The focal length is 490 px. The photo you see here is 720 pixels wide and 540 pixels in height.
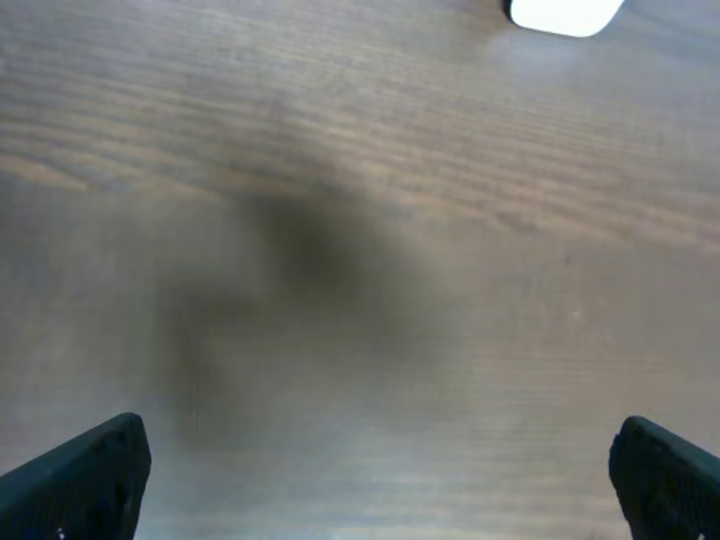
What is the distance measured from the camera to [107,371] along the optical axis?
23.3cm

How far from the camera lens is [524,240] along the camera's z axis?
31.2 cm

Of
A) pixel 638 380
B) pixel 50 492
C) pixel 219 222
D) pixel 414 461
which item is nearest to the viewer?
pixel 50 492

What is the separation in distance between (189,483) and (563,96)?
0.36 metres

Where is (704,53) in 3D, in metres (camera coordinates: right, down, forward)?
(0.314, -0.198, 0.428)

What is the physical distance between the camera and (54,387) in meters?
0.23

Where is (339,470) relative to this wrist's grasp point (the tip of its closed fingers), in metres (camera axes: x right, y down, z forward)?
(-0.013, 0.065, 0.145)

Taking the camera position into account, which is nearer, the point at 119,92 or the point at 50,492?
the point at 50,492

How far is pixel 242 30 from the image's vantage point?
0.32m

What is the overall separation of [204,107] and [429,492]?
0.25 meters

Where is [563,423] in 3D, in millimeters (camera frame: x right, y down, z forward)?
(117, 88, 275)

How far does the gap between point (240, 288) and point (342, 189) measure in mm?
86

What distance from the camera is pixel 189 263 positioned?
0.26m

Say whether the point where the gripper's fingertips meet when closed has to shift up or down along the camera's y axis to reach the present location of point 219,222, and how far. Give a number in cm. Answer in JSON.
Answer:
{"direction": "up", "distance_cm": 6.0}

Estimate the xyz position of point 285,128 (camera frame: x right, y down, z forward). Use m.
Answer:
(-0.045, -0.087, 0.301)

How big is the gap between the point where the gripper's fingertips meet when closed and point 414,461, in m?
0.17

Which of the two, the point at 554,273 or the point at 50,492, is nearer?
the point at 50,492

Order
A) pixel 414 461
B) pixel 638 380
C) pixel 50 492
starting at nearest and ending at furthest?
pixel 50 492 → pixel 414 461 → pixel 638 380

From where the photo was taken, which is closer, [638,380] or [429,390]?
[429,390]

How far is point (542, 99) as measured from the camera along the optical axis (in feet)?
1.18

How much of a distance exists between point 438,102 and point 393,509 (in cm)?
25.6

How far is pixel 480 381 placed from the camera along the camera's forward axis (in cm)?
27.2

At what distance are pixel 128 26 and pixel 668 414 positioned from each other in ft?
1.34

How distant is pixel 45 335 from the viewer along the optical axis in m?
0.23

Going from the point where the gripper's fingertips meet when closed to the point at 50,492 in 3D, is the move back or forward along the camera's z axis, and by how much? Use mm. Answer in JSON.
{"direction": "back", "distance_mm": 22}

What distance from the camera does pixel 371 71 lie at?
332mm

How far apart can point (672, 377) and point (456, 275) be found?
157mm
